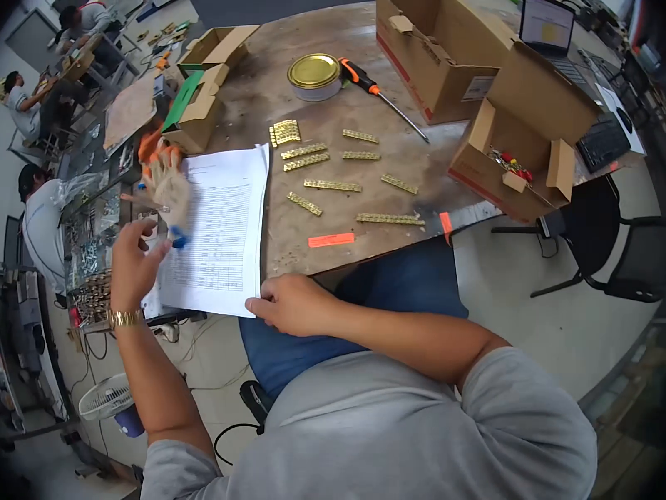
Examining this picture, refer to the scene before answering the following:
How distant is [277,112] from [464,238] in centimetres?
84.1

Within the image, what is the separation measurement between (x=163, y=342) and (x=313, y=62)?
4.341ft

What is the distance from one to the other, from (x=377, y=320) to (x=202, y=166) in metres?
0.415

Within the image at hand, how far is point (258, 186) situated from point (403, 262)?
33.1cm

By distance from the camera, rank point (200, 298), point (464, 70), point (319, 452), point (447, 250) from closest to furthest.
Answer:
point (319, 452) → point (464, 70) → point (200, 298) → point (447, 250)

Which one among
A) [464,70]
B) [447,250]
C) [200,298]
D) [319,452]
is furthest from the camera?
[447,250]

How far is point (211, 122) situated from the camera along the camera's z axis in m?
0.459

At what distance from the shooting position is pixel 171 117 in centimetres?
34.7

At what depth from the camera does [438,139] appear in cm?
41.2

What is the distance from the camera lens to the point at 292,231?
1.333 ft

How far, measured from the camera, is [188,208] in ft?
1.395

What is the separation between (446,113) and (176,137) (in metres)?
0.509

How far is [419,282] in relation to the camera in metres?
0.514

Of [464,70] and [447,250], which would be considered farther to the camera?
[447,250]

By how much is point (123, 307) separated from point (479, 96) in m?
0.656

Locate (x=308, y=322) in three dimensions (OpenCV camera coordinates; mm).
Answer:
(-30, 89, 309)

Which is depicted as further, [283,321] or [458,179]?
[458,179]

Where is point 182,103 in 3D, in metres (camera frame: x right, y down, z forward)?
(-0.267, -0.255, 0.342)

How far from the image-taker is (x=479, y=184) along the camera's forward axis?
363mm

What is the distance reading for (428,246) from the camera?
1.750 feet

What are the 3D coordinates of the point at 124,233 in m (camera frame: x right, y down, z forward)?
(-0.313, -0.022, 0.291)

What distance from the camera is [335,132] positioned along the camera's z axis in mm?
427
